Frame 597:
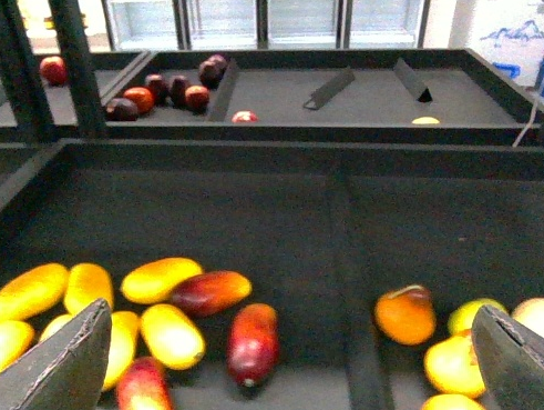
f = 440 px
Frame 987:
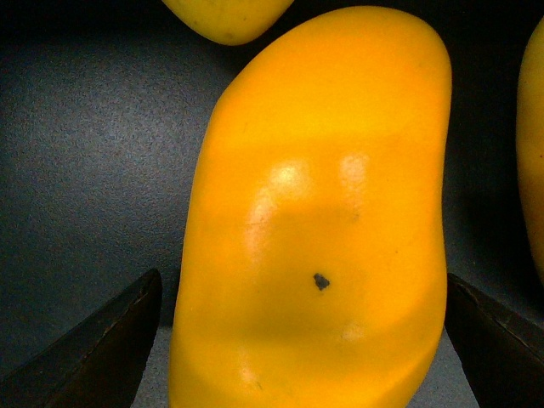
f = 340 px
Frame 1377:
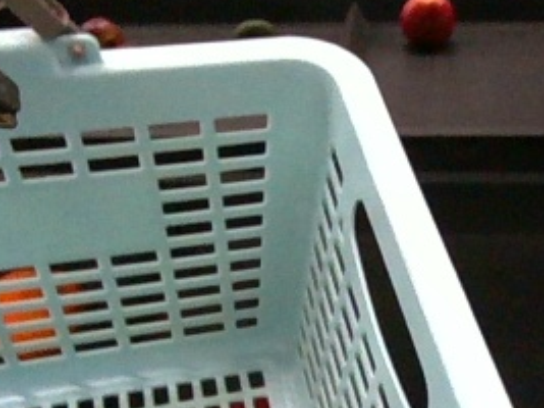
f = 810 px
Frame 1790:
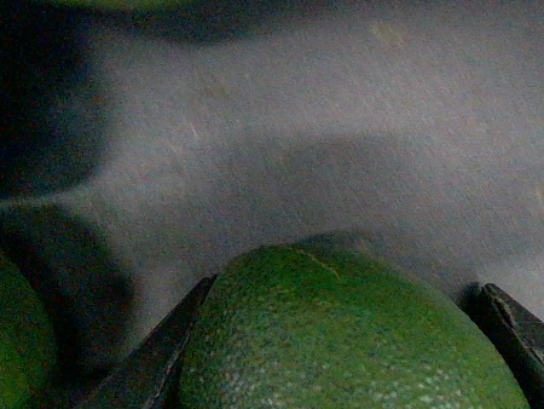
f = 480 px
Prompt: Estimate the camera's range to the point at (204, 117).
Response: 10.3cm.

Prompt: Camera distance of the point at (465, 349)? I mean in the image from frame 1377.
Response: 25.8cm.

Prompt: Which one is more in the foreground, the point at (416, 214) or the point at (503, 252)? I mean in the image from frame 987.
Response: The point at (416, 214).

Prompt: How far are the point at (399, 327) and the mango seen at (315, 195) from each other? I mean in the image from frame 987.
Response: 3.0cm.

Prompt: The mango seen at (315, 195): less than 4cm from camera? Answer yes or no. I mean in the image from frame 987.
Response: No.

